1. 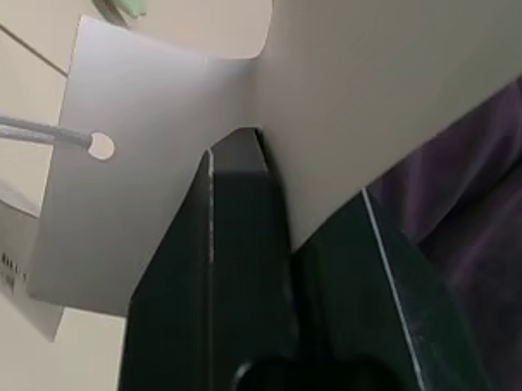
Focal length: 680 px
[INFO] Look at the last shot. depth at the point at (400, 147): 6.3 cm.
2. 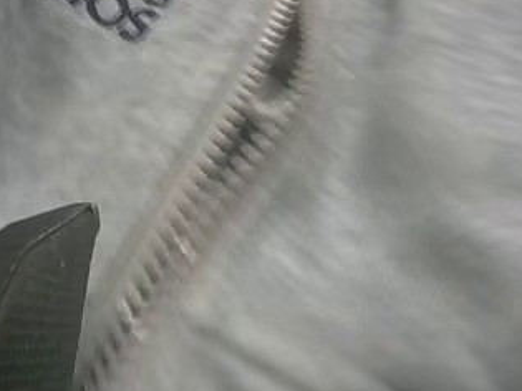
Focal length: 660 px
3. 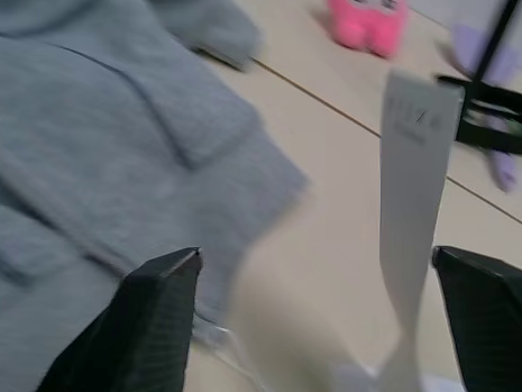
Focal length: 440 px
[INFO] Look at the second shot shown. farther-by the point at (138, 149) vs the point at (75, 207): 3.1 cm.
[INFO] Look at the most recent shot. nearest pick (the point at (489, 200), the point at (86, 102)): The point at (86, 102).
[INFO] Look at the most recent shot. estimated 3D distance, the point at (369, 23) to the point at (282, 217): 22.6 cm.
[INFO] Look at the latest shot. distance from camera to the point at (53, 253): 15.1 cm.
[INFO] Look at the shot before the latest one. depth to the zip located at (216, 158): 13.0 cm.
